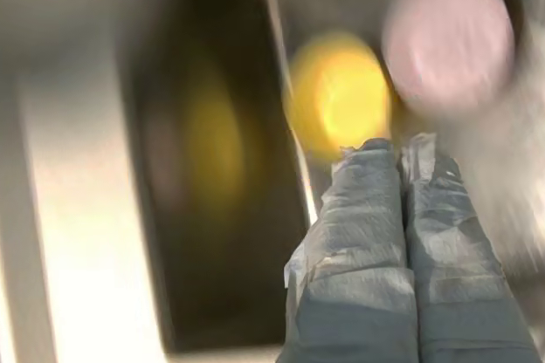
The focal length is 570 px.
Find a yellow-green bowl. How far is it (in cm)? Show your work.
Pixel: (338, 95)
Edge pixels: (287, 117), (383, 72)
Size in the image = √((383 − 287)² + (117 − 72)²) = 106 px
Real size ≈ 11.5 cm
Depth = focal length × real size / size in the image = 570 × 11.5 / 106 = 61.8 cm
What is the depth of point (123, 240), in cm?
49.7
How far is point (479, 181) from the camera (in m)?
0.536
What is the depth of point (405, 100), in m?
0.539
